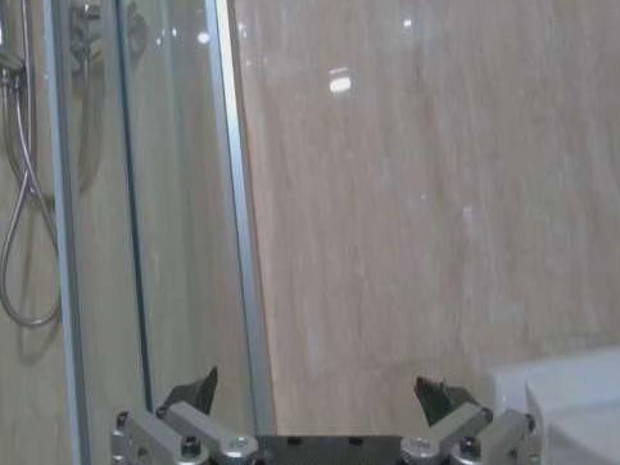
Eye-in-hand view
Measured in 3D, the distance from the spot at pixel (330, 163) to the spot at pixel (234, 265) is 0.236 m.
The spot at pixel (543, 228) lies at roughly 0.737 m from the camera.
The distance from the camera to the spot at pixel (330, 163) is 0.812 m.
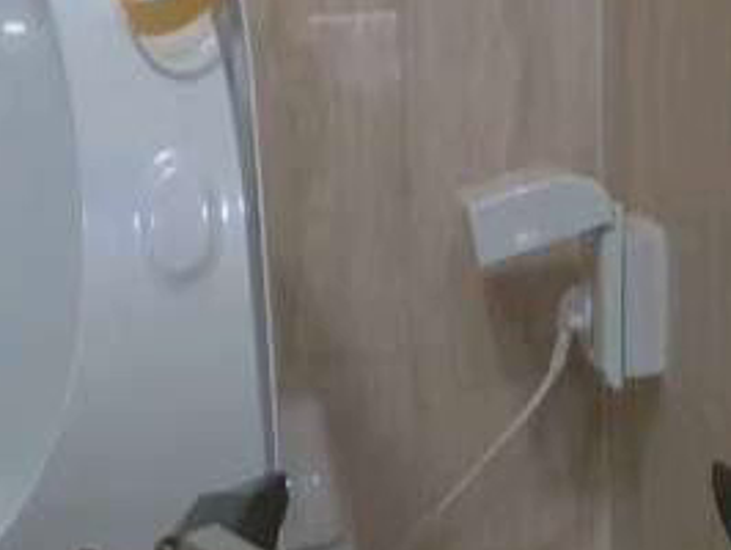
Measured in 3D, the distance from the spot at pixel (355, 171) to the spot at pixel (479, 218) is 0.119 m.
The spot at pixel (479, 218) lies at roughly 0.666 m from the camera.
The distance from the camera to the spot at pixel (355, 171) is 0.733 m.
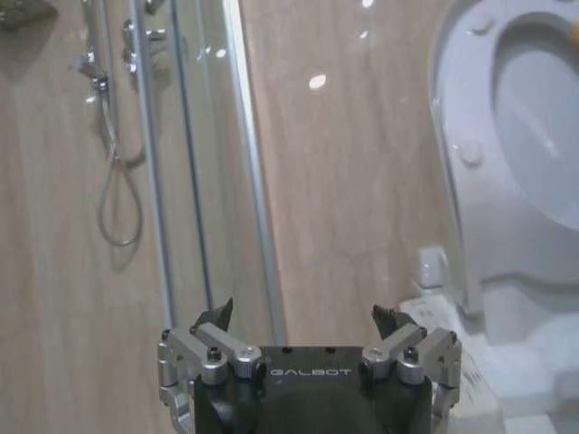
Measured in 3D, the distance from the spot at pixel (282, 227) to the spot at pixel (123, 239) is 0.540 m.
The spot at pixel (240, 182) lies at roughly 0.827 m from the camera.
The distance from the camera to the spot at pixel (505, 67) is 0.543 m.
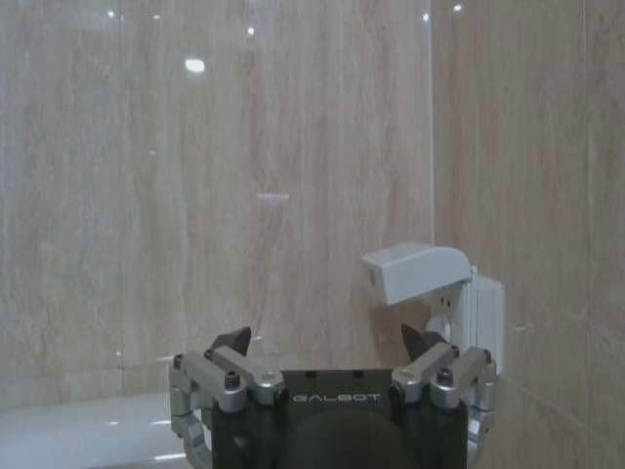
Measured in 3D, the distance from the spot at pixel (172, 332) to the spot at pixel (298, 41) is 0.340 m.
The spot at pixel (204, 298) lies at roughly 0.396 m from the camera.
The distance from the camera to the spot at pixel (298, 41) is 0.446 m.
